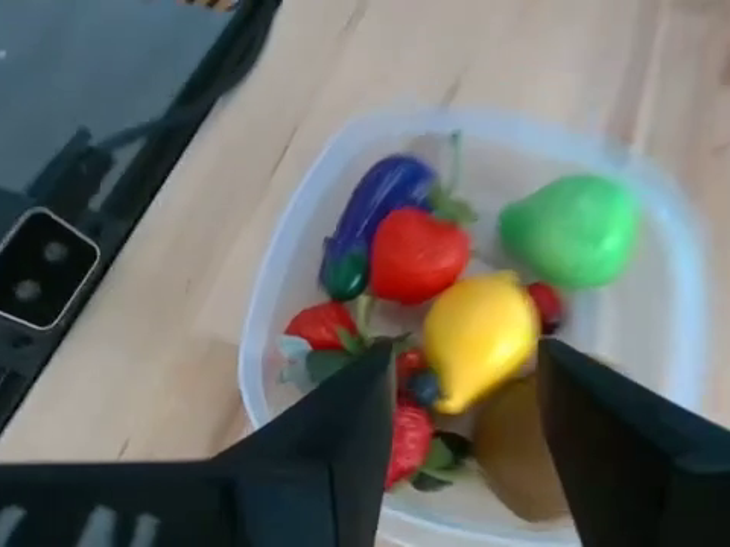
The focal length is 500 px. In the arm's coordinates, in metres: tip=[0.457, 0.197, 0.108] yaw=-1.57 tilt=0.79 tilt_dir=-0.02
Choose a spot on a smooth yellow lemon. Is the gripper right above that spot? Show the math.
Smooth yellow lemon: pixel (479, 338)
Going straight down, the gripper lands at: (451, 416)
Offset right in the picture ≈ 0.010 m
Offset up in the picture ≈ 0.025 m
Picture right, in the arm's axes = (cos(yaw), sin(yaw)) = (cos(-1.57), sin(-1.57)) = (0.001, -1.000)
Picture up, in the arm's axes = (-sin(yaw), cos(yaw)) = (1.000, 0.001)
Move = offset right × picture right + offset up × picture up = 0.010 × (0.001, -1.000) + 0.025 × (1.000, 0.001) = (0.025, -0.010) m
Goal = tip + move = (0.457, 0.197) + (0.025, -0.010) = (0.482, 0.187) m
Length of the move = √(0.025² + (-0.010)²) = 0.027 m
Lined up (within 0.02 m)? 0.027 ≥ 0.02, so no
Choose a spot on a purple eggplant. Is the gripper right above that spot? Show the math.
Purple eggplant: pixel (373, 204)
Going straight down, the gripper lands at: (451, 416)
Offset right in the picture ≈ -0.031 m
Offset up in the picture ≈ 0.085 m
Picture right, in the arm's axes = (cos(yaw), sin(yaw)) = (cos(-1.57), sin(-1.57)) = (0.001, -1.000)
Picture up, in the arm's axes = (-sin(yaw), cos(yaw)) = (1.000, 0.001)
Move = offset right × picture right + offset up × picture up = -0.031 × (0.001, -1.000) + 0.085 × (1.000, 0.001) = (0.085, 0.031) m
Goal = tip + move = (0.457, 0.197) + (0.085, 0.031) = (0.542, 0.228) m
Length of the move = √(0.085² + 0.031²) = 0.090 m
Lined up (within 0.02 m)? 0.090 ≥ 0.02, so no
